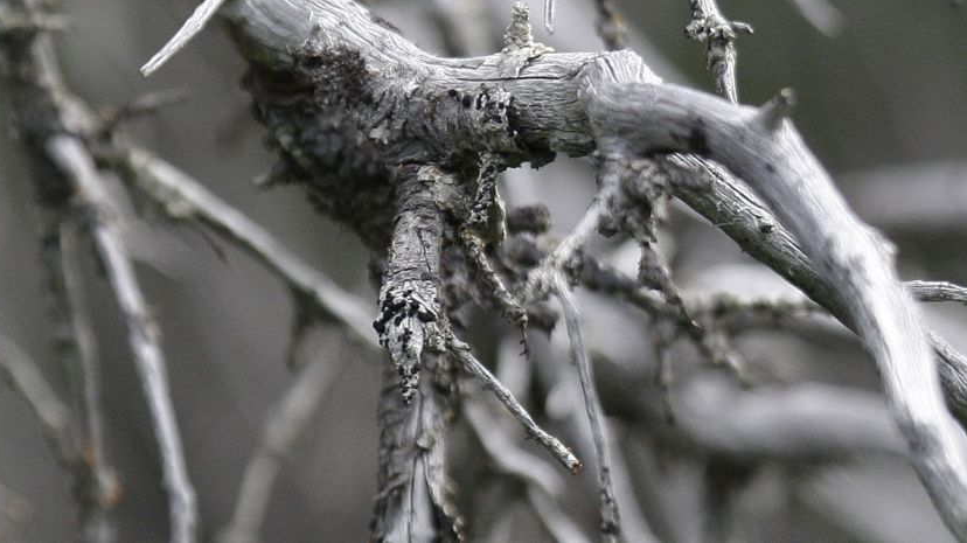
* **camera proximity the bare branch at <84, 385> vs the pointed twig tip at <189, 27>:** pointed twig tip
* **real distance the pointed twig tip at <189, 27> to the bare branch at <84, 385> (inches):** 8.8
